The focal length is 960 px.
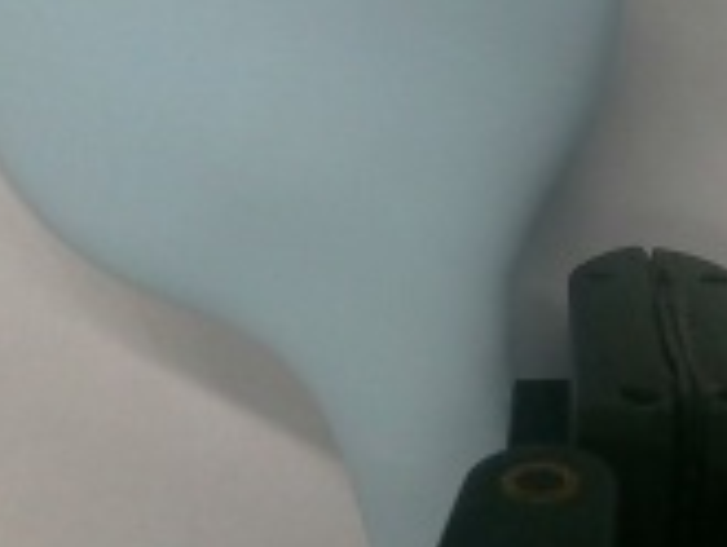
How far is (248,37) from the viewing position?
0.09 meters

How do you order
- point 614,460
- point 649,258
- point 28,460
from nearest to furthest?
1. point 614,460
2. point 649,258
3. point 28,460

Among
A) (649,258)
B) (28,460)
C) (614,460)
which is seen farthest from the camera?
(28,460)

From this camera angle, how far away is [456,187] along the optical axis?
0.280 feet

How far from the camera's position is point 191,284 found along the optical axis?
0.306ft

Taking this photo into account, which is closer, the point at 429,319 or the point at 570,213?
the point at 429,319

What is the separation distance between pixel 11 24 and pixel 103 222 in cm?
1.8

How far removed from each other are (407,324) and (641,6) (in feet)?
0.20

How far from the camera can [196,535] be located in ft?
0.44

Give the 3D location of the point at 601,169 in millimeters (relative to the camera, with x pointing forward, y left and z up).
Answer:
(122, -31, 14)

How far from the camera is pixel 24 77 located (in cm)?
9.0

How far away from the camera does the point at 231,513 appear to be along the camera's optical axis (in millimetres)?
133

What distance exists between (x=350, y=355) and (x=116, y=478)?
59mm

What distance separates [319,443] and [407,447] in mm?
38

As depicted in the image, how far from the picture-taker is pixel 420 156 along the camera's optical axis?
8.5 centimetres

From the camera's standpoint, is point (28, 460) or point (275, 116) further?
point (28, 460)

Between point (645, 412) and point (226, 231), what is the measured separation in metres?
0.04

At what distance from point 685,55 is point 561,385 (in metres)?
0.06

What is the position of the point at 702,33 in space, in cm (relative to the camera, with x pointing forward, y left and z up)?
(12.0, -4.4, 3.2)

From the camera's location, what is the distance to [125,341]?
0.456 feet

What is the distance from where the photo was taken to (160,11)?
0.09 m

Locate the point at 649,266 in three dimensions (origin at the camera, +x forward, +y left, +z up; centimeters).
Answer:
(11.1, -3.4, 0.1)

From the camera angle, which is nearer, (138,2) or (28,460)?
(138,2)
